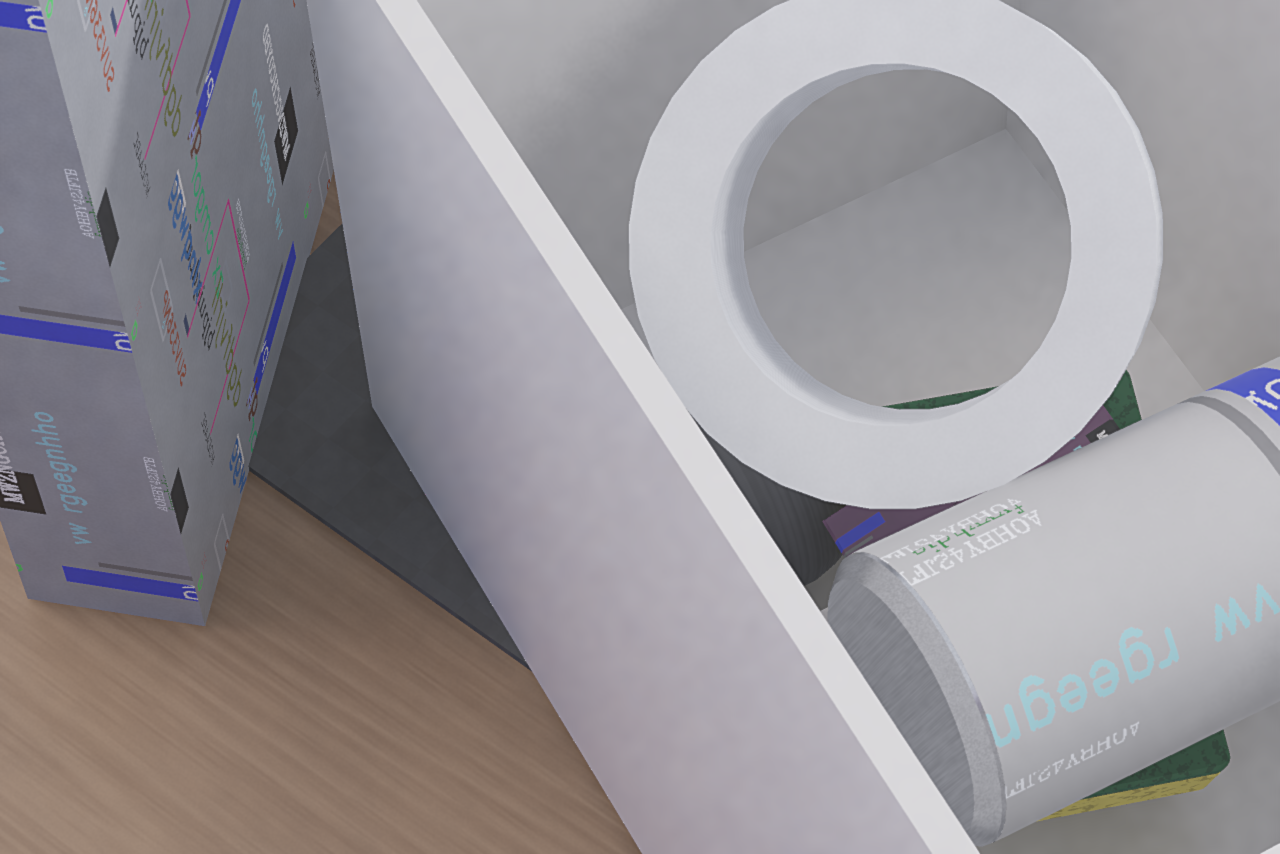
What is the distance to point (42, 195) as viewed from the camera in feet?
2.431

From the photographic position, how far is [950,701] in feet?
2.283

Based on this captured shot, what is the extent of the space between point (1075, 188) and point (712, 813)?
15.9 cm

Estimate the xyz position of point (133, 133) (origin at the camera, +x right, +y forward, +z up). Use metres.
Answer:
(-0.110, 0.764, 0.064)

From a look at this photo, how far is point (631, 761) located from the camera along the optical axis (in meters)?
0.825

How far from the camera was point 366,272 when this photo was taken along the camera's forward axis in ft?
2.817

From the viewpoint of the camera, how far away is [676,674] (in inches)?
29.22

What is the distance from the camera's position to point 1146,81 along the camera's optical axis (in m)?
0.873

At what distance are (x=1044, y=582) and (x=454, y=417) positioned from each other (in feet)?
0.614

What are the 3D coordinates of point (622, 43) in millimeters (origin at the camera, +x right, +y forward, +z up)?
(-4, 846, 93)

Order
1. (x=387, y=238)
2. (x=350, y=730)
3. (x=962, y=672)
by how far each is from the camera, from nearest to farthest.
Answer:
(x=962, y=672) → (x=387, y=238) → (x=350, y=730)

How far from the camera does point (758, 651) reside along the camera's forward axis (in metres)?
0.670

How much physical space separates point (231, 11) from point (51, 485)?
123 mm

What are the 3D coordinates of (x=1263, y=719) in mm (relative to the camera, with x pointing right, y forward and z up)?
(155, 874, -73)

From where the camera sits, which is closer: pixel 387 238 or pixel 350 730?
pixel 387 238

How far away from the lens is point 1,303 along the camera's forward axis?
78.2cm

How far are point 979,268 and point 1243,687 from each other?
24.8cm

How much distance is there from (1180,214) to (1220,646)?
0.670 feet

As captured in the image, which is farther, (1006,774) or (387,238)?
(387,238)

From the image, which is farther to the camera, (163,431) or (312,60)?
(312,60)

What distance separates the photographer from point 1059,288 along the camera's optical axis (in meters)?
0.943

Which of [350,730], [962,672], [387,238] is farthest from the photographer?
[350,730]

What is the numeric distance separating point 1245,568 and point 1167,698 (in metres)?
0.031
